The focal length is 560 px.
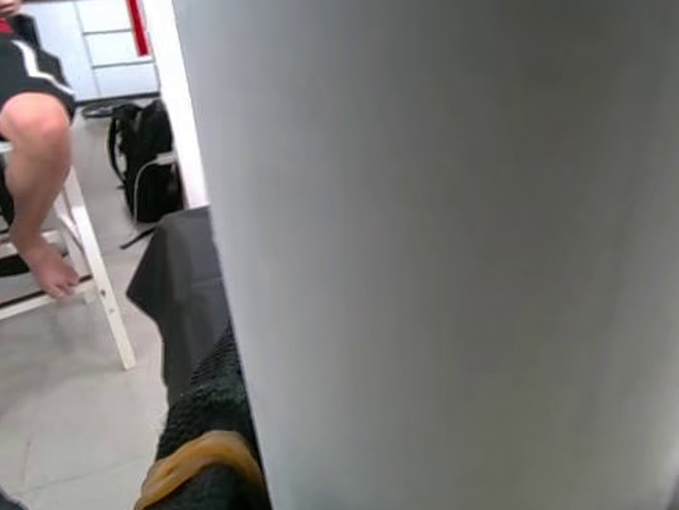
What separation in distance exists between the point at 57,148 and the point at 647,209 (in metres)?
1.14

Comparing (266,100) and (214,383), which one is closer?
(266,100)

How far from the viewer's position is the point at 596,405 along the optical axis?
0.179 feet

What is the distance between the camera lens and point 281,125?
47 millimetres

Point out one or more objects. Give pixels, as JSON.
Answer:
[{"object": "white chair", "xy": [22, 302]}]

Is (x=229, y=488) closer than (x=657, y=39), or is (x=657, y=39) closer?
(x=657, y=39)

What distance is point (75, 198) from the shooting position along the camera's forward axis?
1.17 metres

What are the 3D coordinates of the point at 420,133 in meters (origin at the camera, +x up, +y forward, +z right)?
(0.010, 0.043, 0.006)

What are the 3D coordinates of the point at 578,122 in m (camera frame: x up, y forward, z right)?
(0.010, 0.042, 0.018)

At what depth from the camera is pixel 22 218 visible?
112.2 cm

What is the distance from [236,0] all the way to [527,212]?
0.096ft

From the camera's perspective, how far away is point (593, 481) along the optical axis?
6.0cm

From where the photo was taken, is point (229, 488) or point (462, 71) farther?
point (229, 488)

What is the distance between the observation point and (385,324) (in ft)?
0.17

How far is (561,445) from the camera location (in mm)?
57

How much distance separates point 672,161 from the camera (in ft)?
0.14

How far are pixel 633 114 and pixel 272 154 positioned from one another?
0.097 feet
